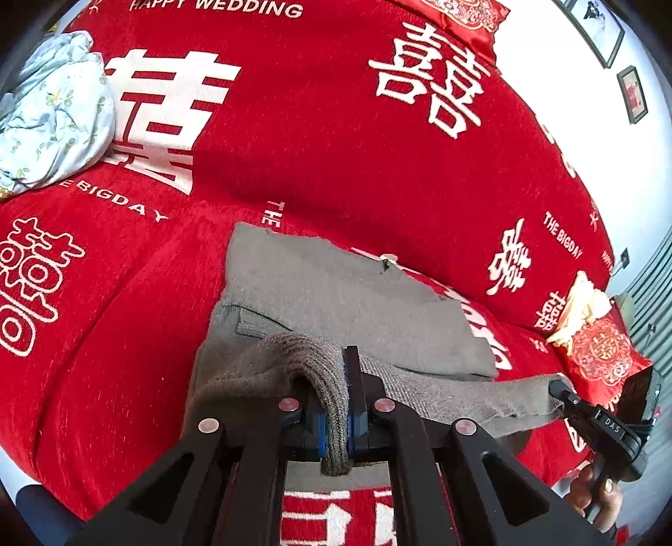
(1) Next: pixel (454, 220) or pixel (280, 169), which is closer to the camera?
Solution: Pixel (280, 169).
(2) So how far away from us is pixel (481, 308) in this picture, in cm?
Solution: 62.6 centimetres.
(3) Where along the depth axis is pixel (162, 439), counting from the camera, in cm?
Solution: 13.8 centimetres.
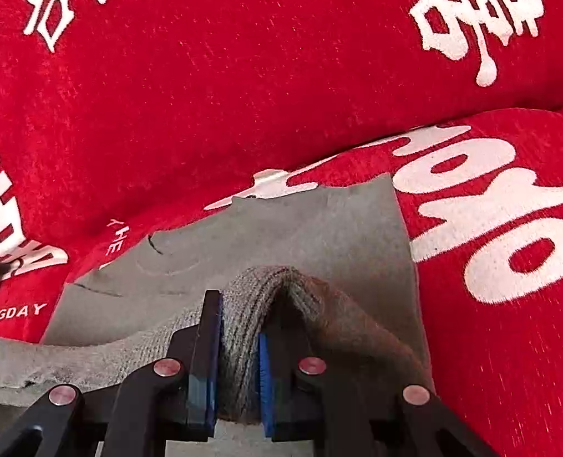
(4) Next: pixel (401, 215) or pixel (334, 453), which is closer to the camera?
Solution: Pixel (334, 453).
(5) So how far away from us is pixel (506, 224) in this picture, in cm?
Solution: 23.5 centimetres.
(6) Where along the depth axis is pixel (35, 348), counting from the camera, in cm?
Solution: 19.5 centimetres.
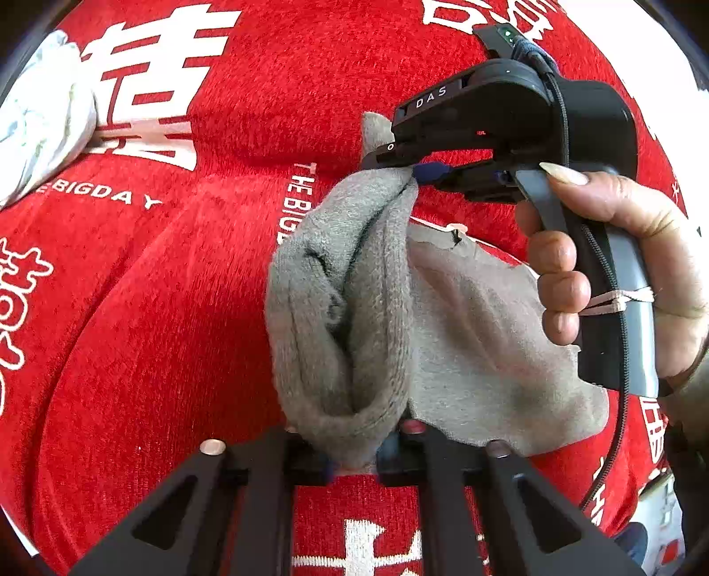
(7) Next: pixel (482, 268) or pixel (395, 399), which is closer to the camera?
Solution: Pixel (395, 399).
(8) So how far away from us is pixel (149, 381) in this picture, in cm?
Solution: 12.6 centimetres.
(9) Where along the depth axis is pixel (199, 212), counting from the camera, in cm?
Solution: 24.7 centimetres.
